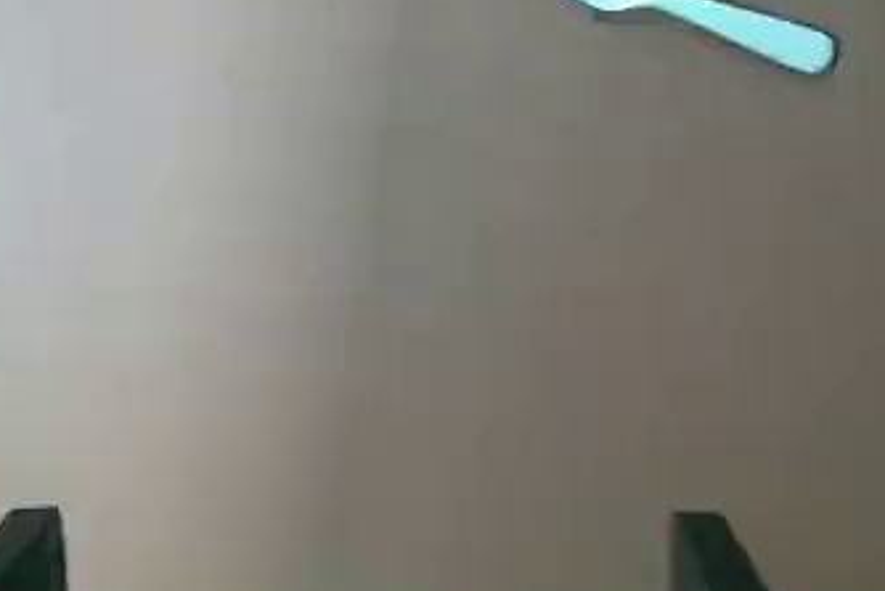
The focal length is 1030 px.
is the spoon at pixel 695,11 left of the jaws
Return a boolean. False
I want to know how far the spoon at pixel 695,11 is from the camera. Around 543 mm.
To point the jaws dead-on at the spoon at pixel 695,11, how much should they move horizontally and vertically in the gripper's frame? Right: 146 mm; up: 89 mm.
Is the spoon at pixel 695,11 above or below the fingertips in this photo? Above.
